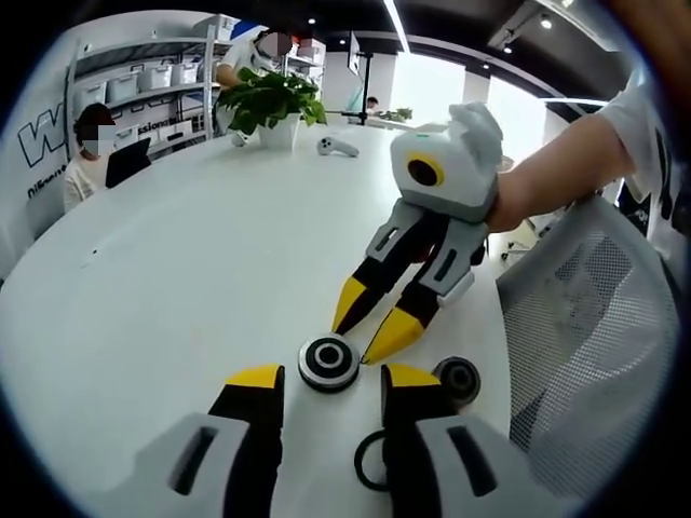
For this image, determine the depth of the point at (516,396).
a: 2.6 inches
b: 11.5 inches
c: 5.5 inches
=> c
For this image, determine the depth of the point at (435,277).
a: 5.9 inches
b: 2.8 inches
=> a
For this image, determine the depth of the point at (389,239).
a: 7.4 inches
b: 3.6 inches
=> a
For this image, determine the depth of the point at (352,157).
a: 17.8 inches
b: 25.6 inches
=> b
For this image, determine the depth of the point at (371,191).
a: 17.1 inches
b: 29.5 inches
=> a
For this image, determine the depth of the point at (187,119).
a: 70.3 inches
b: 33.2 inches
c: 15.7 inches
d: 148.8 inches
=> a
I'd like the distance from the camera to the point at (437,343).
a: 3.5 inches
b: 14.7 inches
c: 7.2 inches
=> c
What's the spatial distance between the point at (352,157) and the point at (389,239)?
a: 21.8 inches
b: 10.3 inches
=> a
